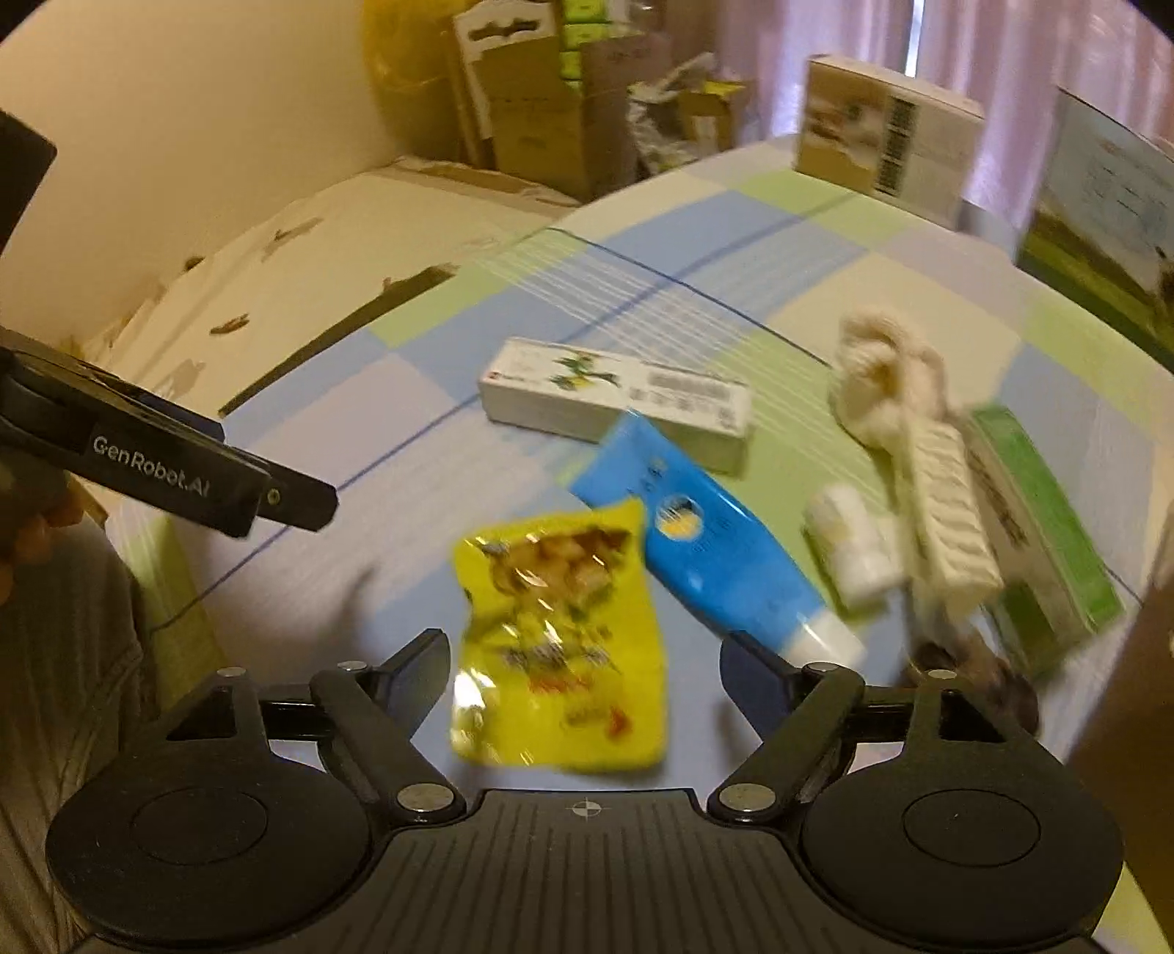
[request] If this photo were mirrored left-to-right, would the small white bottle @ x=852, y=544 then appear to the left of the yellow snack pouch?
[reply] yes
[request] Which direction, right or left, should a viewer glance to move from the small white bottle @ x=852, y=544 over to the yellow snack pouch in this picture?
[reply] left
